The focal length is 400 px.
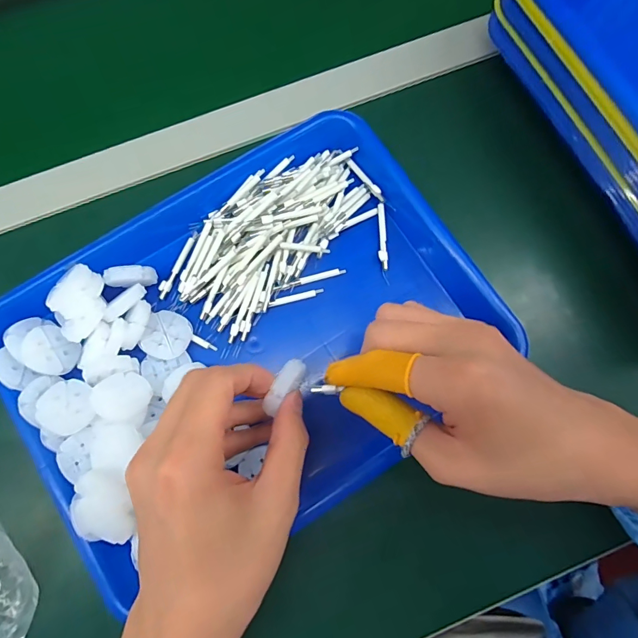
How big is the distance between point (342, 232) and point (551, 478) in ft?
0.69

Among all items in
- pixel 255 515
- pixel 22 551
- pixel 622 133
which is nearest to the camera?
pixel 255 515

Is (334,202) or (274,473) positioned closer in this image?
(274,473)

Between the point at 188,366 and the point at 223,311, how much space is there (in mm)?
47

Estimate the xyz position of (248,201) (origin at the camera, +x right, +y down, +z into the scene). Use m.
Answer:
(-0.056, -0.091, 0.313)

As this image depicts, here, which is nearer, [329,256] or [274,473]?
[274,473]

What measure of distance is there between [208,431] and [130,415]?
0.10 metres

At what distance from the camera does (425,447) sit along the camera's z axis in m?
0.20

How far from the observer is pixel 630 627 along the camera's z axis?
11.15 inches

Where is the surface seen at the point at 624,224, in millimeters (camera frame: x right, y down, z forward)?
(231, -71, 318)

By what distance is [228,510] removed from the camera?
17.5 centimetres

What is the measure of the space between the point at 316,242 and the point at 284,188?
0.05 m

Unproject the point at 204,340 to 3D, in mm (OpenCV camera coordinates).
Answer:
(-86, 17, 292)

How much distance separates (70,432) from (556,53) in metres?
0.42

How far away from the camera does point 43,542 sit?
0.26m

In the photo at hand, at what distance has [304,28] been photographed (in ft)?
3.51

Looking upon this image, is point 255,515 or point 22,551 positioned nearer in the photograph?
point 255,515

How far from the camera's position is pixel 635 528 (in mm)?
254

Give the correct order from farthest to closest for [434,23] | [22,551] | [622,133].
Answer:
[434,23] > [622,133] > [22,551]

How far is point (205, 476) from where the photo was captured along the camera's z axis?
16.8 centimetres

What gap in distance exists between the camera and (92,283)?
267 millimetres

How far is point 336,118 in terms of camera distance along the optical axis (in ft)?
1.04

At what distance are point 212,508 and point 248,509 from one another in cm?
2.1
